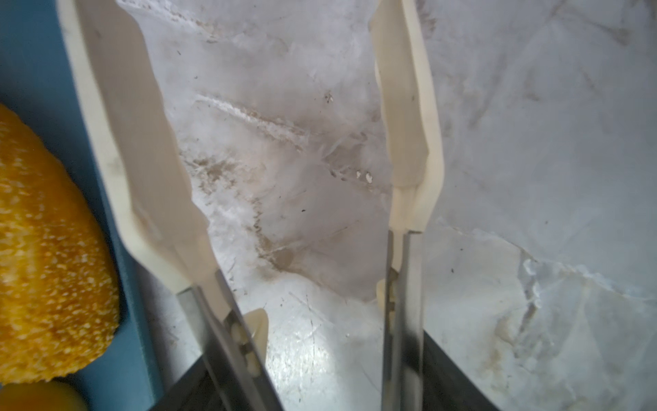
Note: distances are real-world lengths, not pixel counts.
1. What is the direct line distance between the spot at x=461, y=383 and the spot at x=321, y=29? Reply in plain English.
The distance from the spot at x=461, y=383 to the spot at x=321, y=29 is 15.4 centimeters.
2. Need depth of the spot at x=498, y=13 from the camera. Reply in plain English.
The distance from the camera to the spot at x=498, y=13 is 11.8 centimeters.
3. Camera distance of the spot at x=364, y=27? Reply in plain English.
Along the camera's viewing axis, the spot at x=364, y=27 is 12.4 centimeters out.
